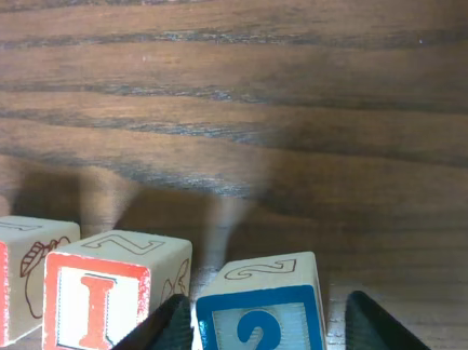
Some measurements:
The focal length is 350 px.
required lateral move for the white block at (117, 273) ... Left
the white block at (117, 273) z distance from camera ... 3 in
